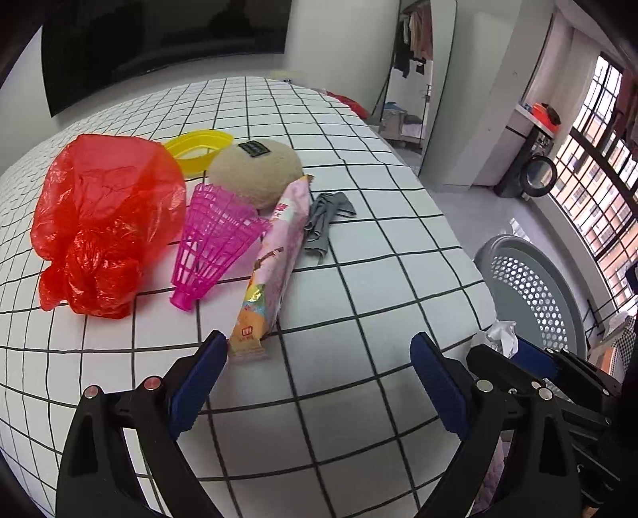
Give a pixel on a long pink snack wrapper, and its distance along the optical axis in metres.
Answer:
[271, 263], 0.116 metres

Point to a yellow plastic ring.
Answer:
[199, 150]

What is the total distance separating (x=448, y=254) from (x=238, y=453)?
20.7cm

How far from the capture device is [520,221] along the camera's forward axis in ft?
5.51

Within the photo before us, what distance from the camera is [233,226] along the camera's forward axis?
122 millimetres

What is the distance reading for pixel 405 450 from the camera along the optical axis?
101mm

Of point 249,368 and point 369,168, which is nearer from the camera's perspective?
point 249,368

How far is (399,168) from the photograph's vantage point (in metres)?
0.25

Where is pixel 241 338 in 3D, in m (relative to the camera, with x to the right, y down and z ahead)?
(-0.035, 0.032, 0.103)

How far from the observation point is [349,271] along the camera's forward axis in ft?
0.54

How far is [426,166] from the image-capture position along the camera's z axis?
1.58 meters

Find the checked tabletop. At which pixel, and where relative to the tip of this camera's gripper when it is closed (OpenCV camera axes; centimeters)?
(359, 167), offset (4.2, -13.8, 10.9)

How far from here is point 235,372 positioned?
11.6cm

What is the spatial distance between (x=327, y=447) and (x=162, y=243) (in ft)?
0.52

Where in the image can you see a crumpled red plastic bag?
[104,223]

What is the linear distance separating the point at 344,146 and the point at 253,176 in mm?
154

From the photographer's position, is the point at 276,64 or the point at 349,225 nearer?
the point at 349,225

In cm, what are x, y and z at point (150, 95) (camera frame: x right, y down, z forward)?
(-40.3, -40.8, 36.6)

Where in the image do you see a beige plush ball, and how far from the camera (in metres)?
[257,171], 0.154 metres

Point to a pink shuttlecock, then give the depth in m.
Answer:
(211, 243), 0.119 m

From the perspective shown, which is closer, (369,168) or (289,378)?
(289,378)

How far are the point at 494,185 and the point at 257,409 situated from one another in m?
2.56

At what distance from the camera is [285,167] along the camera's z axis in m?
0.17
